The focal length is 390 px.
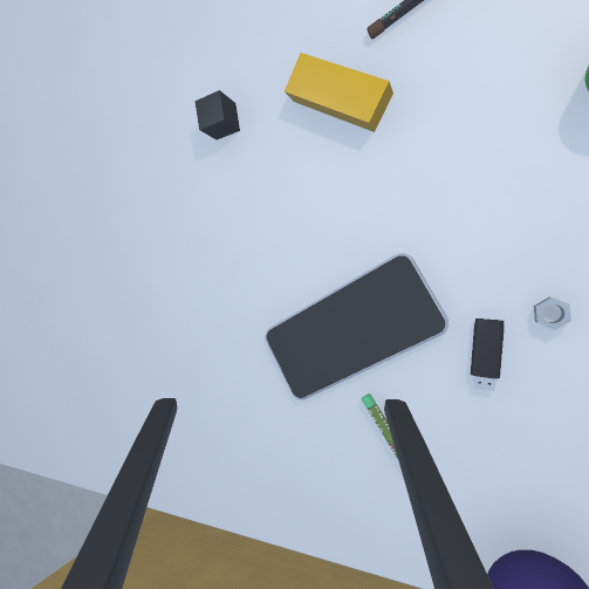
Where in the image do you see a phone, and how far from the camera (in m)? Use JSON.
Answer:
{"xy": [356, 327], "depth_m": 0.320}

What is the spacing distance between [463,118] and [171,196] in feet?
0.906

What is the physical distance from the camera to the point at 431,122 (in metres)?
0.302

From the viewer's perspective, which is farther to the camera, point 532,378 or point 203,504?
point 203,504

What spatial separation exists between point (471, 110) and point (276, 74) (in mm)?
170

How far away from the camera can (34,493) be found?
1.572m

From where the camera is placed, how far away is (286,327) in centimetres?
34.5

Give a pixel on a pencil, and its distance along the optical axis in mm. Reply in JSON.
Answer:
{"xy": [410, 2], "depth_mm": 298}

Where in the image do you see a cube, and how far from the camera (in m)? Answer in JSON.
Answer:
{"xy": [217, 115], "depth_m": 0.347}

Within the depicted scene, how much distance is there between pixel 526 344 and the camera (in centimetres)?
28.0

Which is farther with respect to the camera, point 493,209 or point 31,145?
point 31,145

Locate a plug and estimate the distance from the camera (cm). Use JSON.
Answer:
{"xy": [487, 353], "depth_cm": 28.1}

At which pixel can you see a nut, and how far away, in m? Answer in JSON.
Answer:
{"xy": [563, 313], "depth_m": 0.264}

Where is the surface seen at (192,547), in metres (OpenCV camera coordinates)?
(-0.219, 0.544, 0.828)

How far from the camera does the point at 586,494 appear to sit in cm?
26.7

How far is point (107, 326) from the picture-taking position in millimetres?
443

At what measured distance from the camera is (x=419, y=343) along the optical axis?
0.301 metres

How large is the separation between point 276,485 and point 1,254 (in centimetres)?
46.7

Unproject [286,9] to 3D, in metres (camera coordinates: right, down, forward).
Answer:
(-0.007, -0.250, 0.347)

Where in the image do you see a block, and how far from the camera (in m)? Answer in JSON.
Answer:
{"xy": [338, 91], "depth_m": 0.309}

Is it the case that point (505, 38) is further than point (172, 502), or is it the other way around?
point (172, 502)

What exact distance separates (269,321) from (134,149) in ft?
0.798

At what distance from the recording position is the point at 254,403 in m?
0.369
